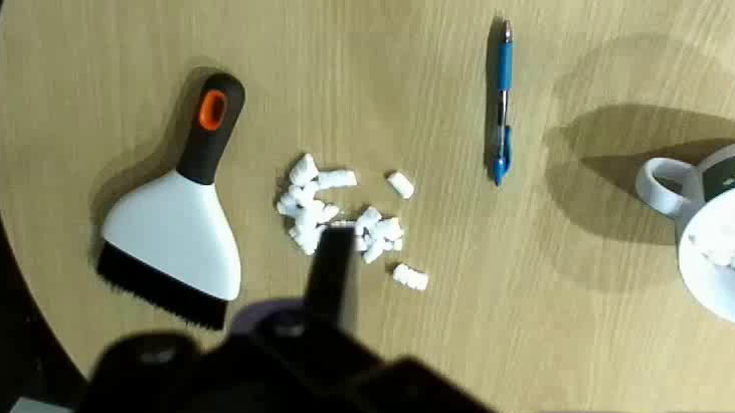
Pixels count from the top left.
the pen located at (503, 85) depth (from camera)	561 millimetres.
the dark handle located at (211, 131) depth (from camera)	629 millimetres.
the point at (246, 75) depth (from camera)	622 millimetres.
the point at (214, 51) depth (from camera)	620 millimetres.
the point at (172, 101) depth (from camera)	660 millimetres.
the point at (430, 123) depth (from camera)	600 millimetres.
